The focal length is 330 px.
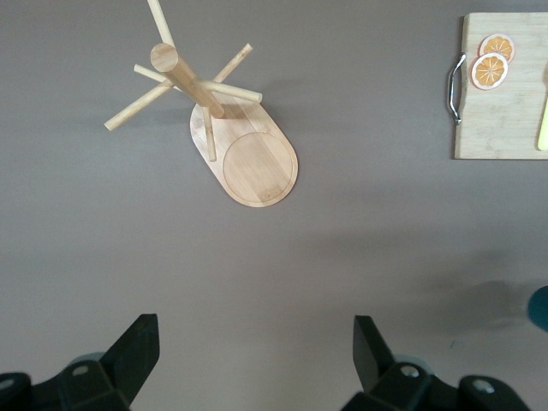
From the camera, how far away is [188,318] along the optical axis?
0.617 meters

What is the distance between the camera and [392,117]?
57.5cm

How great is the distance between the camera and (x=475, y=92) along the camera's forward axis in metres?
0.556

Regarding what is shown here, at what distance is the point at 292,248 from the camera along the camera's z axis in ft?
1.975

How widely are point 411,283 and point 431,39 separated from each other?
0.430 m

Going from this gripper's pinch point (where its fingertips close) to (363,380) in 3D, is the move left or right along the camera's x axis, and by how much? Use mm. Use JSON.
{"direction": "right", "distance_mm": 45}

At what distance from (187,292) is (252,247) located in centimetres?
14.7

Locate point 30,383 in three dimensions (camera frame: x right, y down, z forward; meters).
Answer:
(-0.079, 0.056, 0.105)

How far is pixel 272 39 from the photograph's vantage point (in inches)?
21.84

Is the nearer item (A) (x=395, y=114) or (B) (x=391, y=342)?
(A) (x=395, y=114)

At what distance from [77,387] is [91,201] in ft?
1.846

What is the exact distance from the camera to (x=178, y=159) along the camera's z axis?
1.898ft

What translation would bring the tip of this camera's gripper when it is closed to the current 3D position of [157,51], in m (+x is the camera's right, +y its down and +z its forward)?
(-0.091, -0.196, 0.116)

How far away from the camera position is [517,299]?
62.2cm

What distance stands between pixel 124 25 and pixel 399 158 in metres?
0.519

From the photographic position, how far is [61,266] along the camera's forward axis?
600 mm

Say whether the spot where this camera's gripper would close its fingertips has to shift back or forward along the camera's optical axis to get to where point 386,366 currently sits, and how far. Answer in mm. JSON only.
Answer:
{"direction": "back", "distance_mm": 50}

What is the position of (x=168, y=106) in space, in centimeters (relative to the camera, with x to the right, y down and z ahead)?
(-18.6, -17.6, 56.6)

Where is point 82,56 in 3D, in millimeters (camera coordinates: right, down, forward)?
(-327, -256, 553)

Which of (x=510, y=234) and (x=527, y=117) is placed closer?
(x=527, y=117)

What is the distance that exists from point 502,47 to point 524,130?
144 mm

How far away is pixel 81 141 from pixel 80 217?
133 mm

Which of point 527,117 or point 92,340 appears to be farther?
point 92,340

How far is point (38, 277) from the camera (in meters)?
0.602

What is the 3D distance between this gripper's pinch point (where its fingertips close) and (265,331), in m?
0.488
